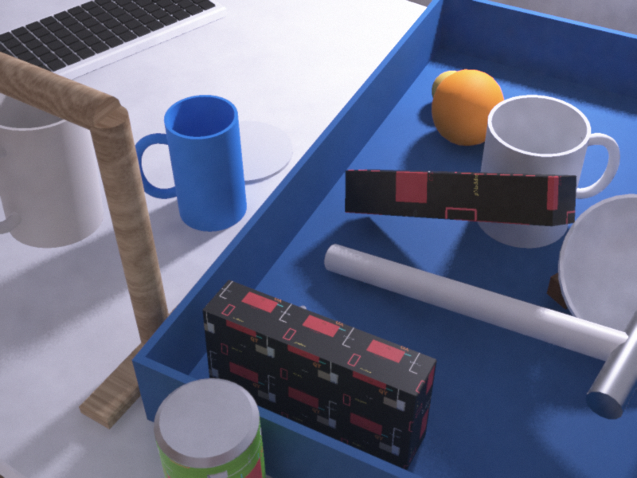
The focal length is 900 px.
<question>camera to the mug at (544, 136) distance pls
Answer in centimetres.</question>
<answer>84 cm</answer>
<question>camera to the box at (321, 372) distance pls
Answer in centimetres.</question>
<answer>64 cm</answer>
<question>camera to pixel (543, 233) distance pls
Answer in centimetres.</question>
<answer>82 cm</answer>
<question>camera to pixel (313, 224) distance pls
Answer in centimetres.</question>
<answer>86 cm</answer>
<question>camera to pixel (462, 340) distance pls
Answer in centimetres.</question>
<answer>75 cm</answer>
<question>camera to pixel (538, 3) distance pls
Answer in centimetres.</question>
<answer>117 cm</answer>
<question>Depth of pixel (103, 28) from the viewer? Answer in centimetres.</question>
<answer>109 cm</answer>
<question>How far is pixel (464, 93) from where the picture was taken? Answer in centimetres.</question>
<answer>88 cm</answer>
